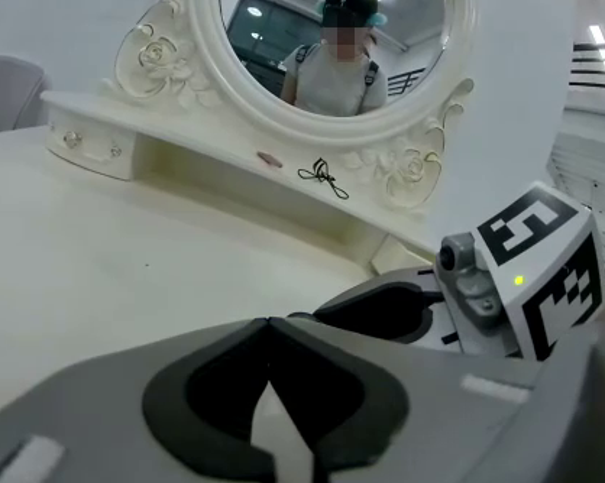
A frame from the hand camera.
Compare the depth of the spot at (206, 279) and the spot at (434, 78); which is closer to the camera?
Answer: The spot at (206, 279)
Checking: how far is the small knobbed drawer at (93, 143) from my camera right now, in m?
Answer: 0.190 metres
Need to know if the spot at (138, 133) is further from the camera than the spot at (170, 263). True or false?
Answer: True
